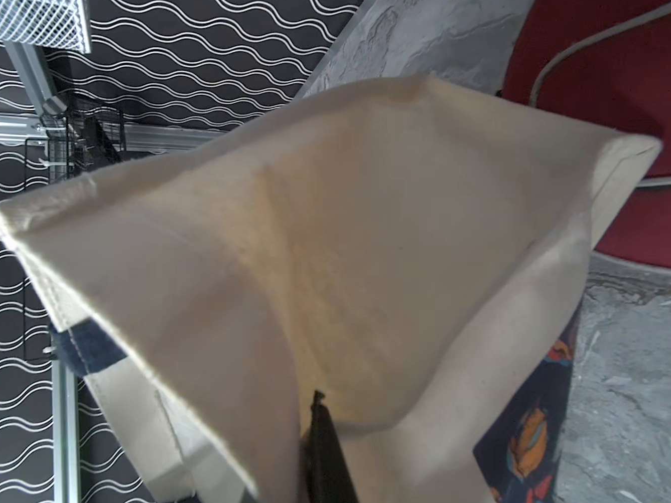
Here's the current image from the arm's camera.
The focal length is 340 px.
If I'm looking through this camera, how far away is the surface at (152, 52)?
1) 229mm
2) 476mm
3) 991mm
2
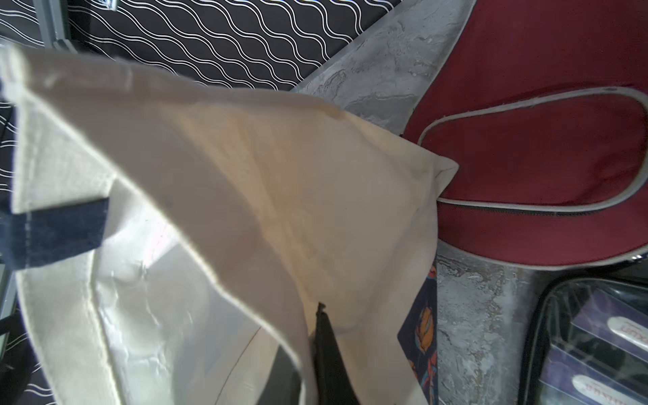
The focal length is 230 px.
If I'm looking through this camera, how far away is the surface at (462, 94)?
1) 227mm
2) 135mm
1
